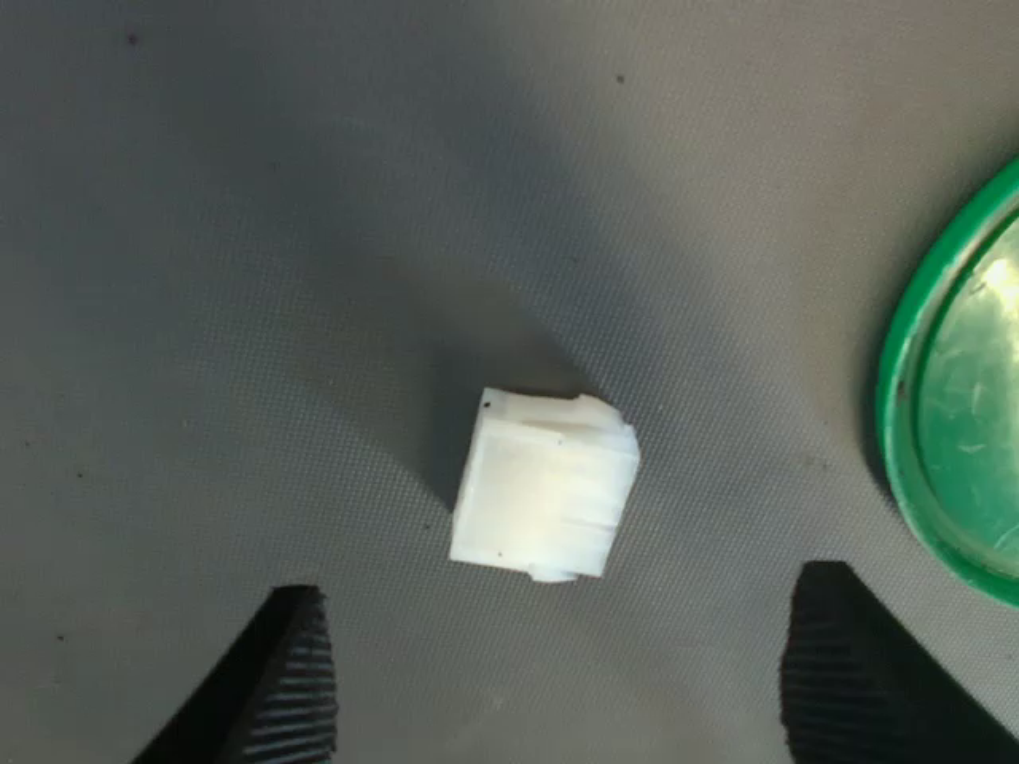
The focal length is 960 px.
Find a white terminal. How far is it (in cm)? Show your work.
Location: (542, 486)
Endpoints: (525, 572), (567, 400)
Size in the image = sqrt((567 - 525)**2 + (572 - 400)**2) = 177 px
True size ~ 2.8 cm
Distance = focal length * true size / size in the image = 960 * 2.8 / 177 = 15.2 cm
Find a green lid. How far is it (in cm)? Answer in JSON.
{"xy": [895, 417], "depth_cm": 14.8}
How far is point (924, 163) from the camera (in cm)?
13.5
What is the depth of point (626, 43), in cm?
12.7
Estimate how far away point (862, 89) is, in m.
0.130
